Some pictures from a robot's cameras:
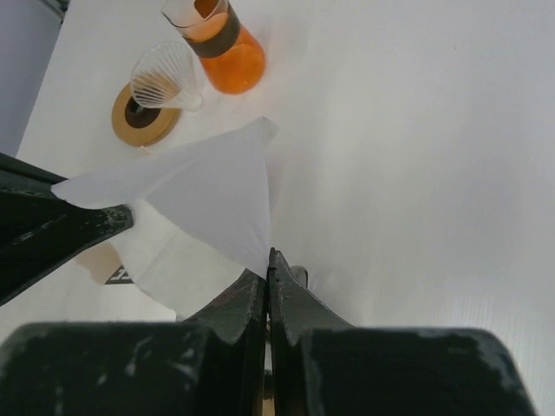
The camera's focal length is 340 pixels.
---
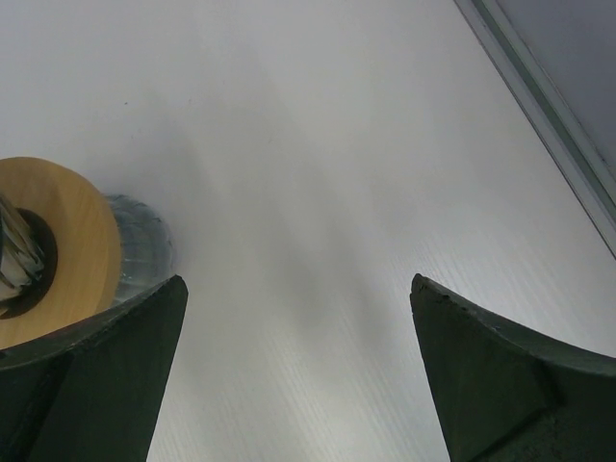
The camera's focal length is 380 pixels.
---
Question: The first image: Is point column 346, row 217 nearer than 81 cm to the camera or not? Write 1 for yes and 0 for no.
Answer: 1

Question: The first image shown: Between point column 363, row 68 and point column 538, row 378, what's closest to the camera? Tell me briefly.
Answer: Closer: point column 538, row 378

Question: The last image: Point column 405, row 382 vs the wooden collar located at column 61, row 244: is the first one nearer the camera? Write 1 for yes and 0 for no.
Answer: 0

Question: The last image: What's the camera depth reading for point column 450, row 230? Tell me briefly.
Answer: 27.4 cm, roughly.

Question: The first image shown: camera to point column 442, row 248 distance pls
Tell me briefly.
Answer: It's 36.6 cm away.

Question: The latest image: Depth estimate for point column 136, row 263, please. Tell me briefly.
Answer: It's 25.3 cm away.

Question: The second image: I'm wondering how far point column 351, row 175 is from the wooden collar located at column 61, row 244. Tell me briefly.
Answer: Close to 19.6 cm.

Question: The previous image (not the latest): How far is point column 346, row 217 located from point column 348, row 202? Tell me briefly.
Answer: 1.9 cm or so.

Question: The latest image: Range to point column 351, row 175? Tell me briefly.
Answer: 29.1 cm or so.

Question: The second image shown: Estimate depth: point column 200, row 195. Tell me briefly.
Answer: Estimated at 30.6 cm.

